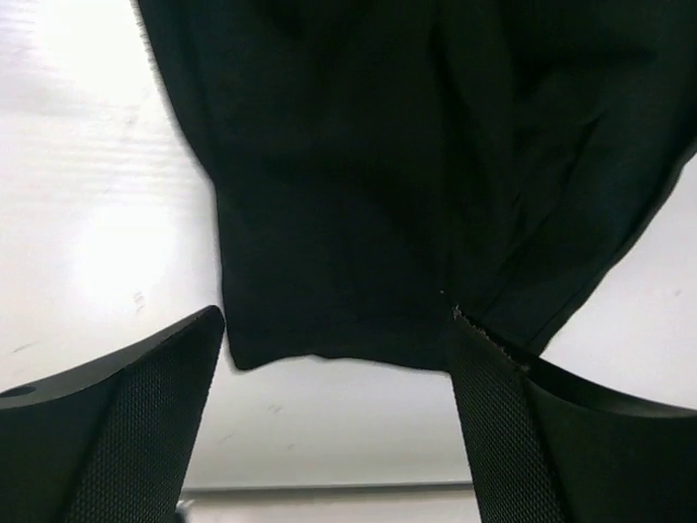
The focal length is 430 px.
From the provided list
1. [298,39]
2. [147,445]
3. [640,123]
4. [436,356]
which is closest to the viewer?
[147,445]

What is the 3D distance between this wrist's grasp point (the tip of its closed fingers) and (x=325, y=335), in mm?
117

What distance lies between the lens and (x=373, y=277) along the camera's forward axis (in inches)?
9.61

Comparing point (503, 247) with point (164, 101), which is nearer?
point (164, 101)

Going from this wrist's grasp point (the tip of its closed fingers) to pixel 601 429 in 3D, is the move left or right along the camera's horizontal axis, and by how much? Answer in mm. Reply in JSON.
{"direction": "right", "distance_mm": 41}

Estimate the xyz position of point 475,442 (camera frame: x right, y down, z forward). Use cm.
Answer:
(3.5, 4.8, 11.6)

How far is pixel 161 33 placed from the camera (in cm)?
19.2

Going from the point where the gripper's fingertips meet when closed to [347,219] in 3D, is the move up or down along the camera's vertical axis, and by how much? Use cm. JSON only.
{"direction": "up", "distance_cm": 4.1}

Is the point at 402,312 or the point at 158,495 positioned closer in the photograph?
the point at 158,495

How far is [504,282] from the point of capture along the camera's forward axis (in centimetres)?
27.8

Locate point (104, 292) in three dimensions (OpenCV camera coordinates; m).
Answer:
(-0.147, 0.016, 0.255)

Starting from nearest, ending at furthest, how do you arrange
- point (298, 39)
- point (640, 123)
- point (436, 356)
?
point (298, 39), point (640, 123), point (436, 356)

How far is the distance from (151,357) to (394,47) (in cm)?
16.6

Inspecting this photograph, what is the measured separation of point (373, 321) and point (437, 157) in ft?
0.35

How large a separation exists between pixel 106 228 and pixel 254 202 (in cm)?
9.0

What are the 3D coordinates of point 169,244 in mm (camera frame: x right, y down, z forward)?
(-104, -12, 248)

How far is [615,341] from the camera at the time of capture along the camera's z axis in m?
0.33

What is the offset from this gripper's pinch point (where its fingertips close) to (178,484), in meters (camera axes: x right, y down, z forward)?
(-0.041, 0.043, -0.033)

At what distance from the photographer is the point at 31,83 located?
20.5 cm

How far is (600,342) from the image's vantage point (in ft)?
1.06

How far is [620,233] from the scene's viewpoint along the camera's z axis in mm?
260

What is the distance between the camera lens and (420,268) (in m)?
0.25

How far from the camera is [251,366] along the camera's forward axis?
264 mm

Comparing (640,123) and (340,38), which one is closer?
(340,38)

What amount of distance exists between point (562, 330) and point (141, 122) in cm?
30.7

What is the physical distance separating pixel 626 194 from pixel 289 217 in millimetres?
200

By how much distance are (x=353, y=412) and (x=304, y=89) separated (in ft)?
0.75
